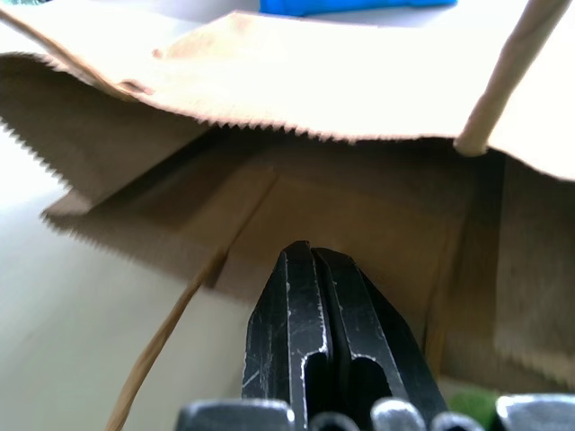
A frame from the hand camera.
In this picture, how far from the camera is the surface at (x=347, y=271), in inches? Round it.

3

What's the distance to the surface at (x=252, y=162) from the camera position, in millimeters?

144

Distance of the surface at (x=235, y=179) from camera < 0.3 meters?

Yep

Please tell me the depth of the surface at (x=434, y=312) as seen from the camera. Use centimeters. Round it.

8

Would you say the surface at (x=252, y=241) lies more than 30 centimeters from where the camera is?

Nope

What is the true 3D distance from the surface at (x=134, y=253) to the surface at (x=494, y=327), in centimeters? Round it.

10

